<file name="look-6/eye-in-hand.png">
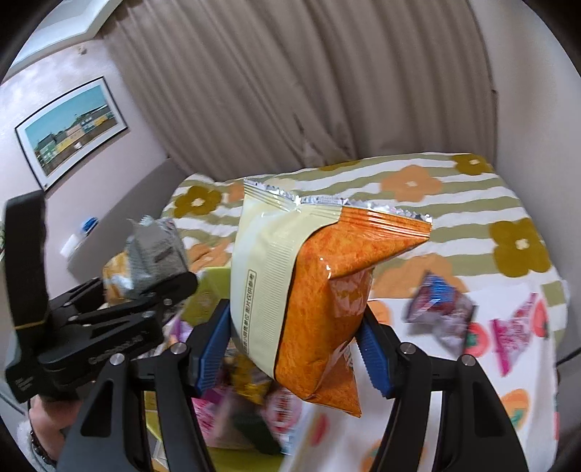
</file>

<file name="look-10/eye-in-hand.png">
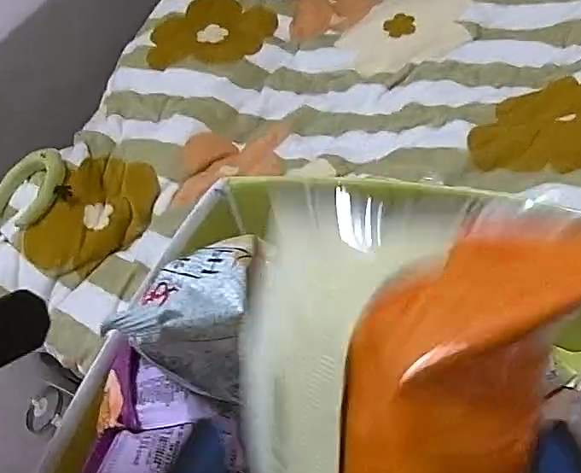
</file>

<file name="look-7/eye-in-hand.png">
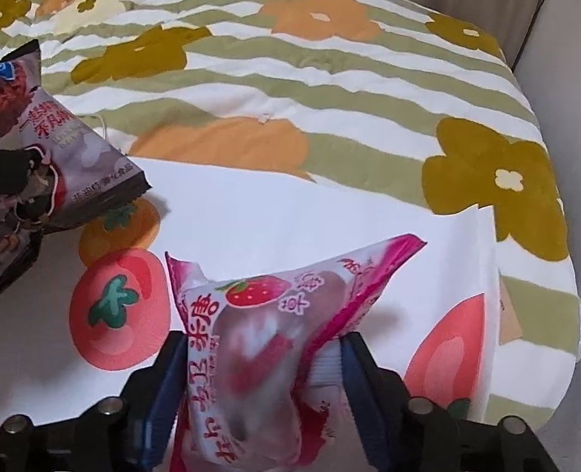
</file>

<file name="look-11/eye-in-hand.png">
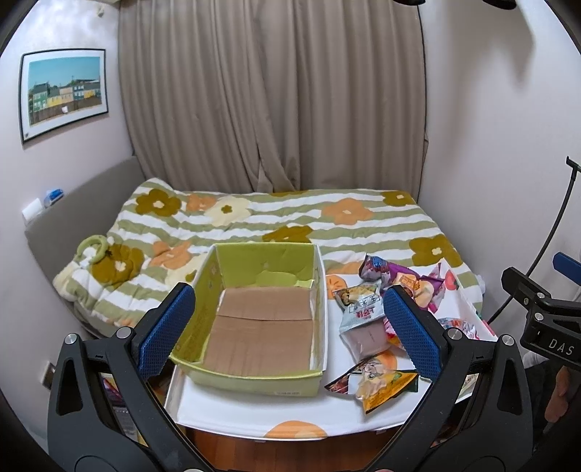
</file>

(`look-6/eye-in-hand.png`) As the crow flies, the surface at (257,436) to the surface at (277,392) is 0.083m.
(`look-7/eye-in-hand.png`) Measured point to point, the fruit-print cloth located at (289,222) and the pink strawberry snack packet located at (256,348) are 0.091m apart.
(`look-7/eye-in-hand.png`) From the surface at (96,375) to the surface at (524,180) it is 0.565m.
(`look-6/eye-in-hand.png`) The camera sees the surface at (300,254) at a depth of 0.082m.
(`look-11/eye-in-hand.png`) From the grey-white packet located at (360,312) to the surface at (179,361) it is 0.346m.
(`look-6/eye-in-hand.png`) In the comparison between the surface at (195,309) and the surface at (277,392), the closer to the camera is the surface at (277,392).
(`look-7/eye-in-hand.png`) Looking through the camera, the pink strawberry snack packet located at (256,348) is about 0.093m away.
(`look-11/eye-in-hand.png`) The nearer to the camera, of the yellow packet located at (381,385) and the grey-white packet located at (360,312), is the yellow packet.
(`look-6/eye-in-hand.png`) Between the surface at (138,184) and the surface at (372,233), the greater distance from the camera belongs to the surface at (138,184).
